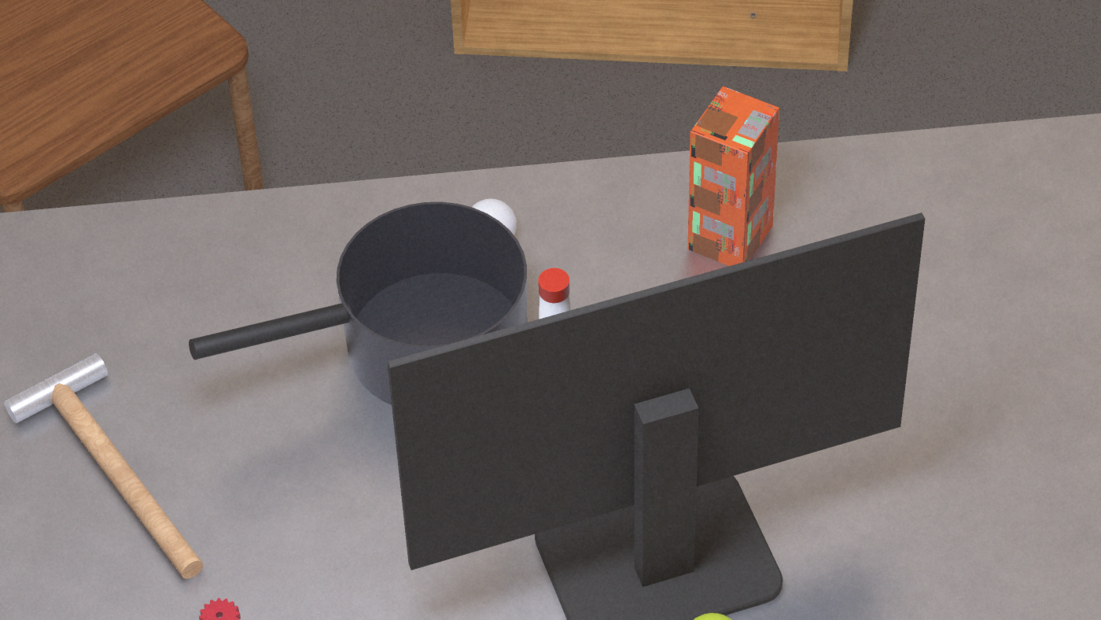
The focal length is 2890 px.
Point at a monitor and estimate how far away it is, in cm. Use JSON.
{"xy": [656, 422], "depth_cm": 268.9}
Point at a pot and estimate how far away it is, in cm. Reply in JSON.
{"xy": [408, 290], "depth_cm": 315.2}
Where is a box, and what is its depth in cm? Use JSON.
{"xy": [732, 177], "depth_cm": 305.6}
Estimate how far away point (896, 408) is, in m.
2.853
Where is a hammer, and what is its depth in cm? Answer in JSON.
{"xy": [104, 453], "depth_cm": 299.4}
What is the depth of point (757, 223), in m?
3.146
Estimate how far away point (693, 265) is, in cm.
317.1
